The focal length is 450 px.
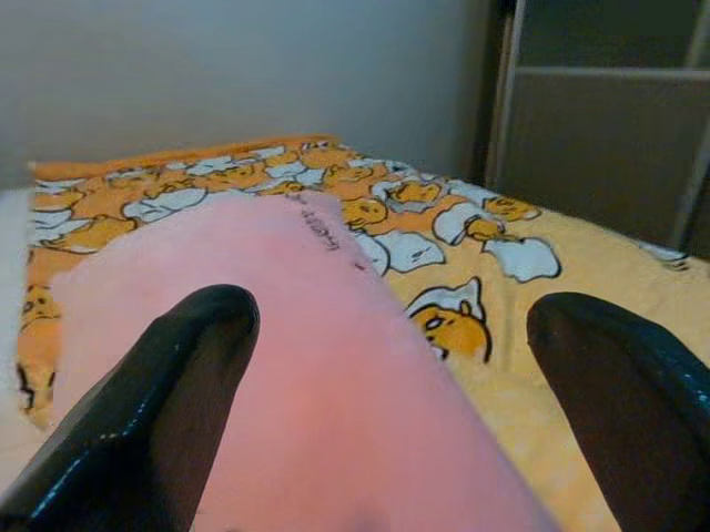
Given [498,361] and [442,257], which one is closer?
[498,361]

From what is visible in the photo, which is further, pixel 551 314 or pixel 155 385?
pixel 551 314

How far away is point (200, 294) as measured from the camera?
0.310ft

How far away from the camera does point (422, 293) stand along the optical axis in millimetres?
554

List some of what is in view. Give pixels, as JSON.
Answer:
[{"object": "pillow", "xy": [279, 343]}]

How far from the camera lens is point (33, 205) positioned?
891mm

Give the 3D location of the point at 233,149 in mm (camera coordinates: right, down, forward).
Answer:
(-357, -326, 1257)

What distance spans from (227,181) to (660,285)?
83.9 centimetres

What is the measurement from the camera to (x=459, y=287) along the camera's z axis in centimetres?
55.5

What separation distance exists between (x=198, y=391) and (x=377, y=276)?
242mm

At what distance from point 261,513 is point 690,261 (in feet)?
2.28

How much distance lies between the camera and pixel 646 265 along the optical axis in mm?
620

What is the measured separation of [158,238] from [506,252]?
476 mm

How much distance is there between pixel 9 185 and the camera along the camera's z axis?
3.524 feet

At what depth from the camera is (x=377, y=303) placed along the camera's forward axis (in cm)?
27.5

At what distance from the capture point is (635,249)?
664 millimetres

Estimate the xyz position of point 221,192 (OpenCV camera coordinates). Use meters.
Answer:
(-0.295, -0.155, 0.949)

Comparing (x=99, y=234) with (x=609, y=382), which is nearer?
(x=609, y=382)
